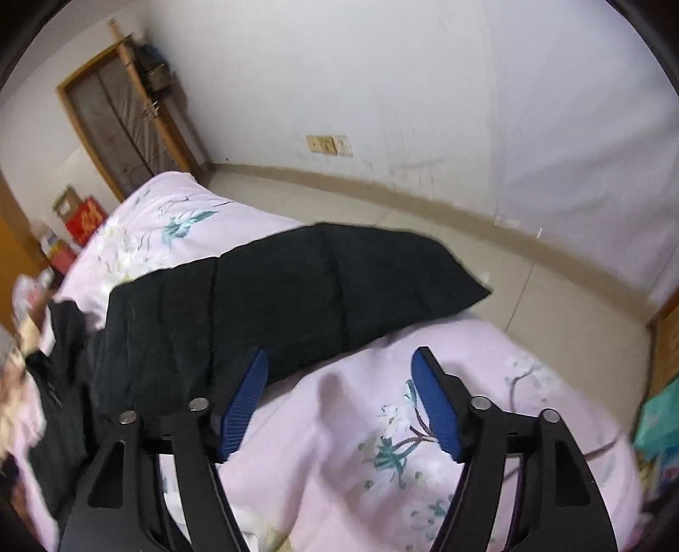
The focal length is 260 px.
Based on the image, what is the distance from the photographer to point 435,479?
0.107 metres

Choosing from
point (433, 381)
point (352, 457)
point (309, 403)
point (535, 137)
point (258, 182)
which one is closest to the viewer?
point (433, 381)

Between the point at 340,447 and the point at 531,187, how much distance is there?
74.6cm

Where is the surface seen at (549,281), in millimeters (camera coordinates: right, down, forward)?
(626, -9, 587)

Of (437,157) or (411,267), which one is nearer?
(411,267)

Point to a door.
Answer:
(118, 118)

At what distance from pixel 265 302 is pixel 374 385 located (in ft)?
0.330

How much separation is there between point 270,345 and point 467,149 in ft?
2.414

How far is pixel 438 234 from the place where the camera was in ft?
2.778

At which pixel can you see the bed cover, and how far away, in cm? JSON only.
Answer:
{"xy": [382, 425], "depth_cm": 13.7}

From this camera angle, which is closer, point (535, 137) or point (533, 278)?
point (535, 137)

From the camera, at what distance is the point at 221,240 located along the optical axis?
0.307 m

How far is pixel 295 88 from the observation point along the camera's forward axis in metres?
0.833

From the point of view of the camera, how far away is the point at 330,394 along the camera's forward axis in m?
0.158

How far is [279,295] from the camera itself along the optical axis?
0.640ft

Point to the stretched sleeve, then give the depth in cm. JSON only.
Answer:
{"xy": [322, 280], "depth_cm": 20.0}

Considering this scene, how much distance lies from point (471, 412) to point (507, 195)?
2.504 feet

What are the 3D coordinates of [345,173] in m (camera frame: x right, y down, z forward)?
(0.034, -0.487, 1.078)

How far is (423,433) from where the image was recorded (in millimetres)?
126

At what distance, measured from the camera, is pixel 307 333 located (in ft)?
0.567
